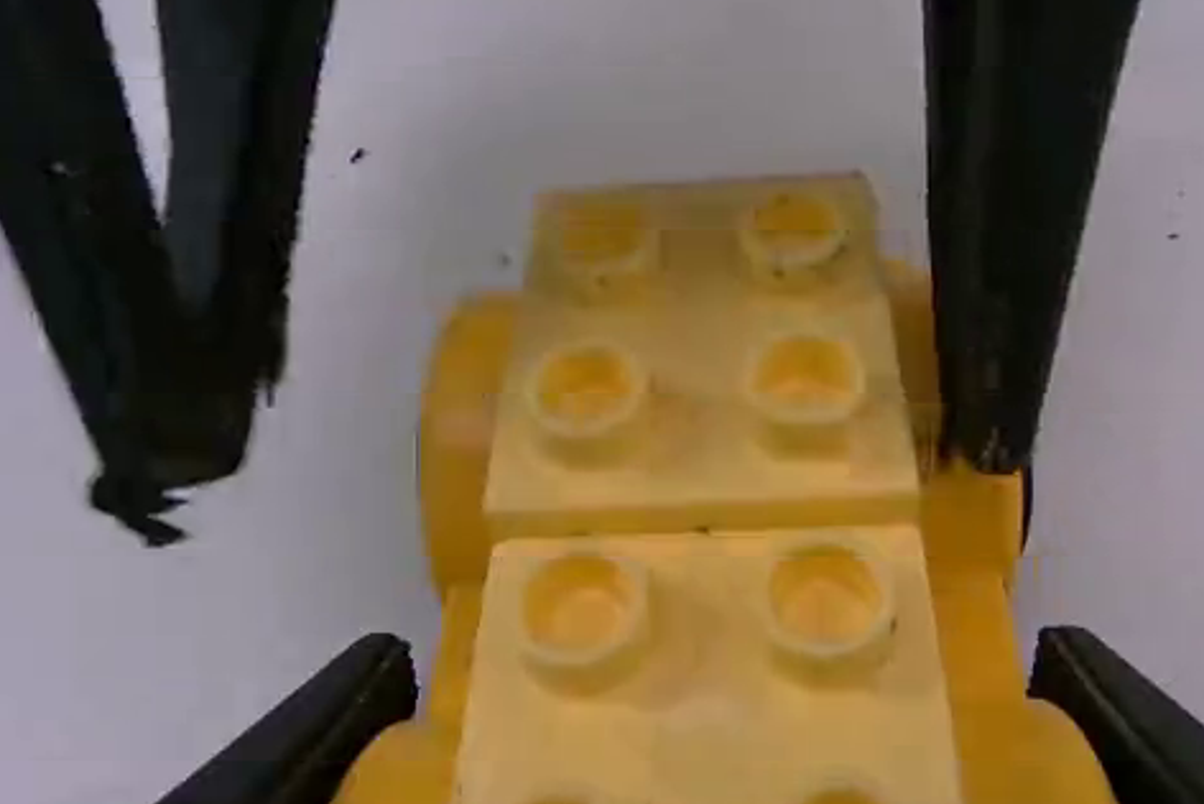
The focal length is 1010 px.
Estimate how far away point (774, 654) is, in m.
0.067
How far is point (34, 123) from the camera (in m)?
0.068
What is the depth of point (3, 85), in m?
0.067
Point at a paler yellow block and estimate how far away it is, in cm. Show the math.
Position in the image: (707, 733)
Endpoints: (462, 724), (950, 724)
Apparent span = 950 - 462 = 488 px
Actual span ≈ 3.2 cm
Distance from the camera = focal length × actual span / apparent span = 1010 × 3.2 / 488 = 6.6 cm
